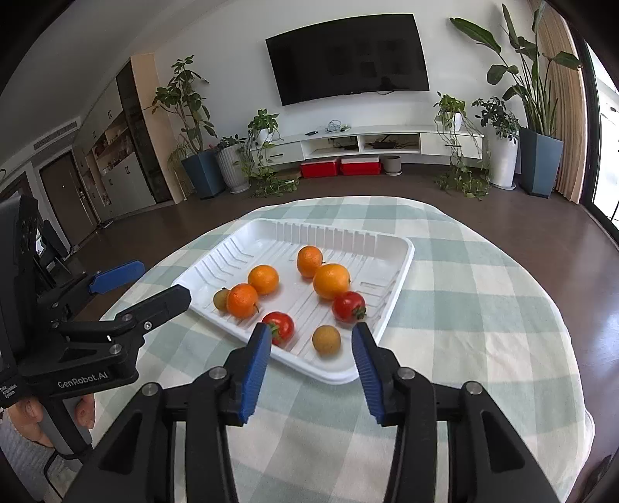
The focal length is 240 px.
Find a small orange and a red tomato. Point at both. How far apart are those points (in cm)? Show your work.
Small orange: pixel (263, 278), depth ~ 26.8 cm
Red tomato: pixel (282, 325), depth ~ 21.0 cm
Offset in the image plane ~ 5.0 cm
Depth offset = 26.8 - 21.0 = 5.8 cm
Total distance = sqrt(offset in the image plane**2 + depth offset**2) = sqrt(5.0**2 + 5.8**2) = 7.7 cm
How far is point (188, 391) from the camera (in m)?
0.068
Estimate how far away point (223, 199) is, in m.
2.274
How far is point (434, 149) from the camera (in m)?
1.459
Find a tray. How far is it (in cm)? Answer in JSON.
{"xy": [377, 260], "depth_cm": 29.4}
